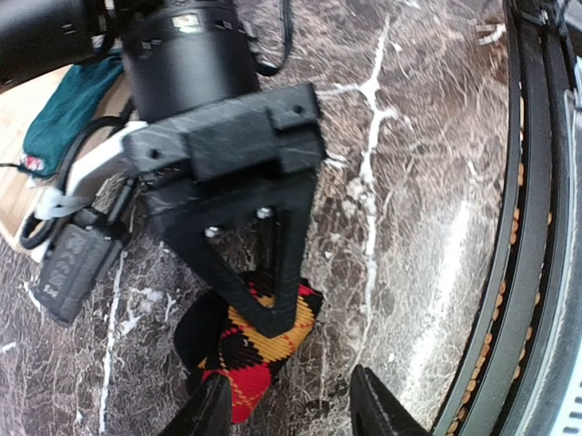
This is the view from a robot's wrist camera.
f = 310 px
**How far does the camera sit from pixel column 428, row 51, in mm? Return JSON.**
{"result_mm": 219}

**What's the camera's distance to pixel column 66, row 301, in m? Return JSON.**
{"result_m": 0.104}

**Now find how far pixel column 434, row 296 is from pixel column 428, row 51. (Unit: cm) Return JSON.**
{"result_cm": 19.9}

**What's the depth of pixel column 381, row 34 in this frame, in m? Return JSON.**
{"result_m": 0.232}

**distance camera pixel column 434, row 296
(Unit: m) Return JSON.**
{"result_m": 0.164}

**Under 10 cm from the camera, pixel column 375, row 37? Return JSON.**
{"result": false}

